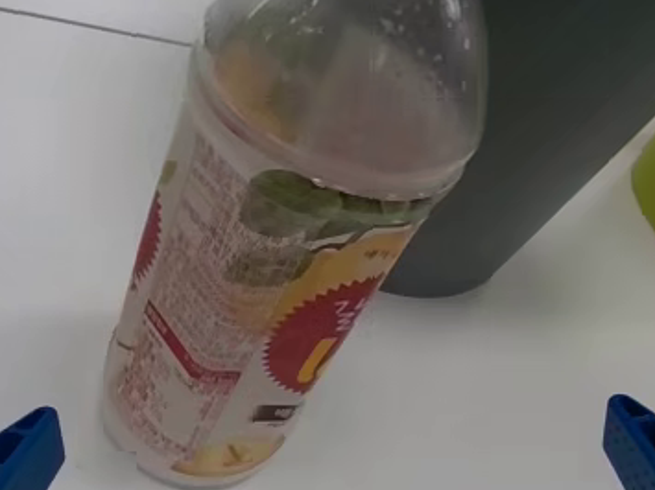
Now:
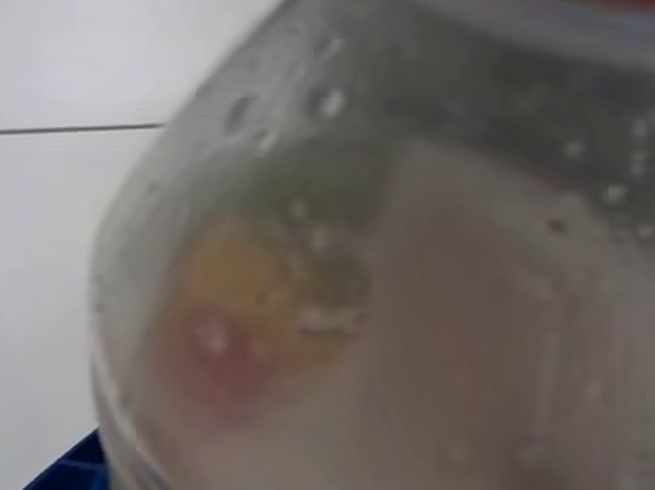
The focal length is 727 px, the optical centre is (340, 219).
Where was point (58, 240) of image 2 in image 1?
[66, 99]
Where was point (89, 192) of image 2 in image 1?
[93, 71]
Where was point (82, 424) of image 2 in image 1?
[76, 223]
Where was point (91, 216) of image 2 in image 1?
[93, 88]
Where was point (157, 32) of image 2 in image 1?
out of view
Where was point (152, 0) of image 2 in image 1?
out of view
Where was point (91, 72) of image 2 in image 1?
out of view
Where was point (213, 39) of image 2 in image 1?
out of view
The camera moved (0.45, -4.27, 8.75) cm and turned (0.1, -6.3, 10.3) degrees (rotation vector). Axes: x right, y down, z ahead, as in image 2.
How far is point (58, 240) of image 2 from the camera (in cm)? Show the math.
Match in image 1: (66, 99)
Lens distortion: small
Without the rotation = (66, 99) rotated by (-0.1, 6.3, -10.3) degrees = (138, 147)
Disparity in y = 147 - 240 = -93 px
Pixels from centre = 147 - 219 = -72 px
Depth = (focal length * move down - pixels from centre * move ahead) / disparity = (727 * (-4.27) - (-72) * 8.75) / (-93) = (-3104.29 - (-630)) / (-93) = -2474.29 / (-93) = 26.6 cm
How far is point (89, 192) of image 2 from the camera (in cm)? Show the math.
Match in image 1: (93, 71)
Lens distortion: small
Without the rotation = (93, 71) rotated by (-0.1, 6.3, -10.3) degrees = (158, 115)
Disparity in y = 115 - 192 = -77 px
Pixels from centre = 115 - 219 = -104 px
Depth = (focal length * move down - pixels from centre * move ahead) / disparity = (727 * (-4.27) - (-104) * 8.75) / (-77) = (-3104.29 - (-910)) / (-77) = -2194.29 / (-77) = 28.5 cm
